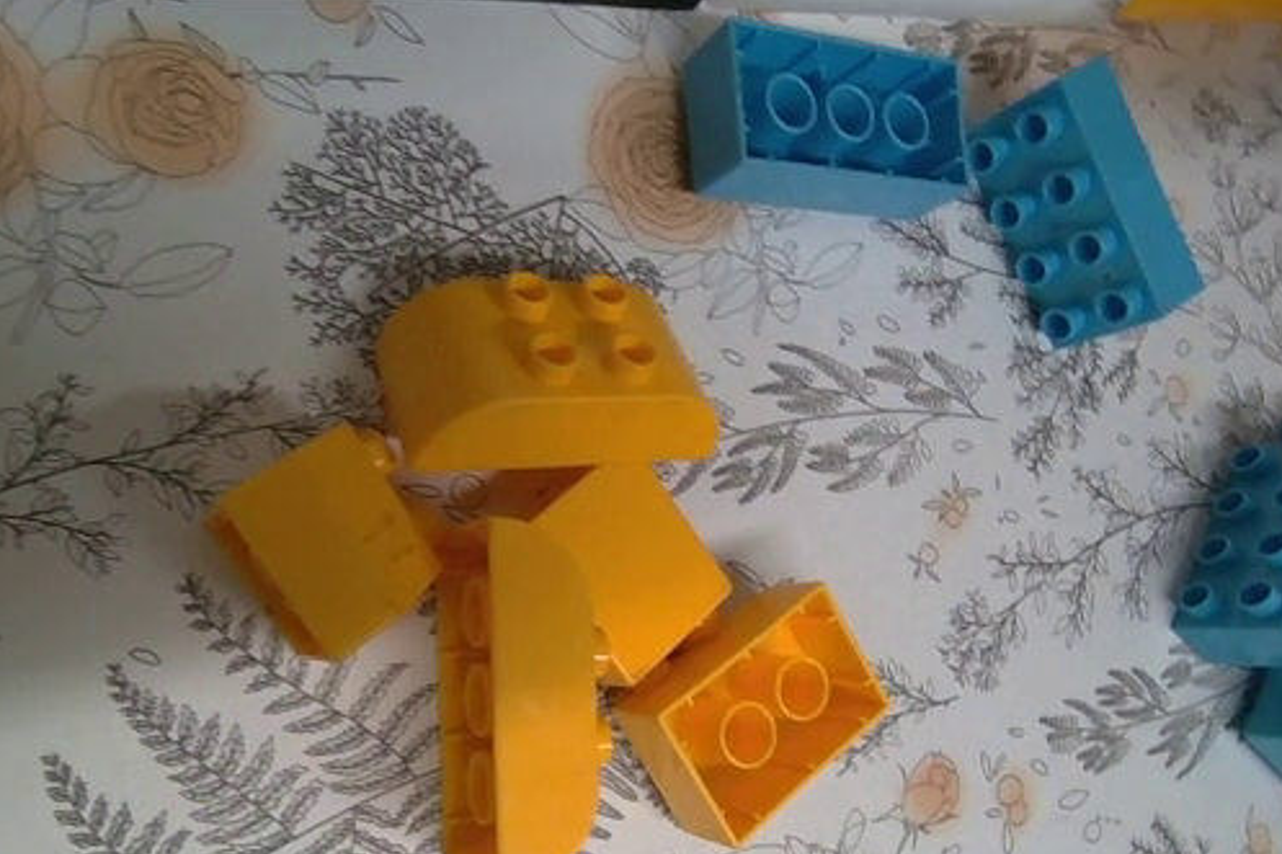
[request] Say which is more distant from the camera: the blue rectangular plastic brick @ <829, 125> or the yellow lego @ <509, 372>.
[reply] blue rectangular plastic brick
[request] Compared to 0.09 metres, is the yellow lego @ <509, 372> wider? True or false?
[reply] false
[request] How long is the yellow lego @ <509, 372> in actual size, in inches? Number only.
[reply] 2.3
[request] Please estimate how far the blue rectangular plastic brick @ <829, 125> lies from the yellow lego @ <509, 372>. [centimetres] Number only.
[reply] 10.0
